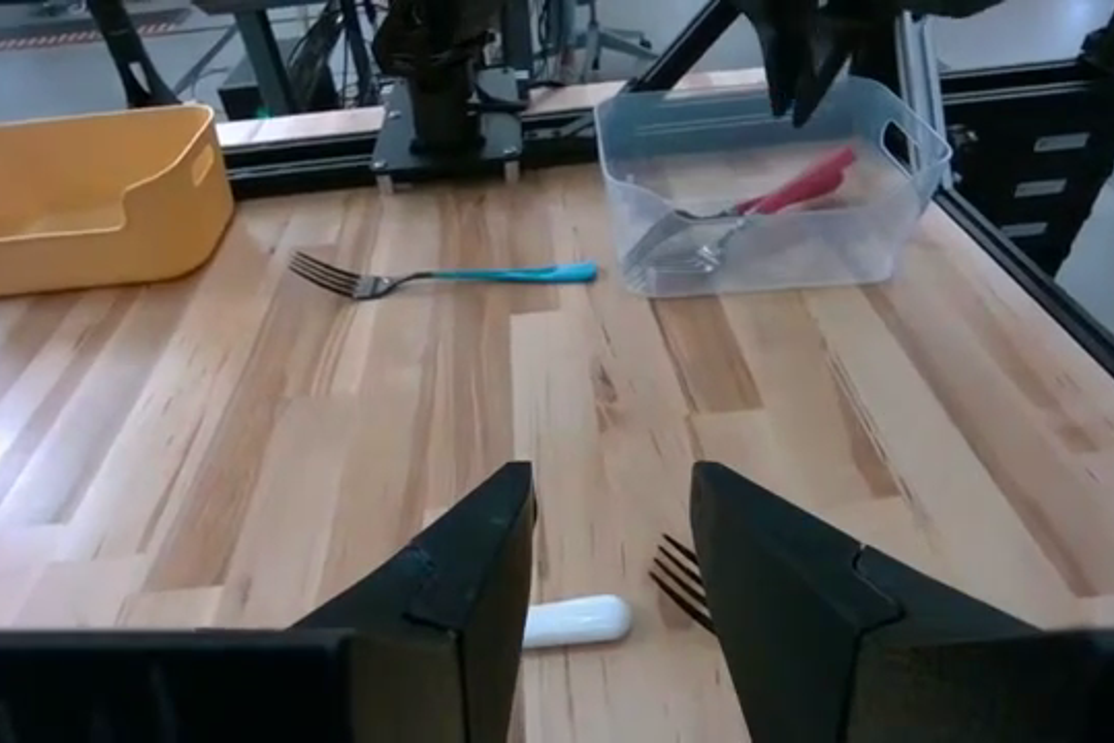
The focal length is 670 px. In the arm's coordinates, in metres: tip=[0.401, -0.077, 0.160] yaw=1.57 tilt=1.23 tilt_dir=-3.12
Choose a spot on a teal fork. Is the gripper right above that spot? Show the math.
Teal fork: at (351, 285)
Where the gripper would land: below the image
Error right in the image ≈ -0.167 m
Error up in the image ≈ 0.325 m
Image right, in the arm's axes = (cos(yaw), sin(yaw)) = (cos(1.57), sin(1.57)) = (0.001, 1.000)
Image up, in the arm's axes = (-sin(yaw), cos(yaw)) = (-1.000, 0.001)
Move = error right * image right + error up * image up = -0.167 * (0.001, 1.000) + 0.325 * (-1.000, 0.001) = (-0.325, -0.167) m
Target = tip + move = (0.401, -0.077) + (-0.325, -0.167) = (0.076, -0.244) m
Distance to move = sqrt((-0.325)^2 + (-0.167)^2) = 0.365 m
Lined up (within 0.02 m)? 0.365 >= 0.02, so no
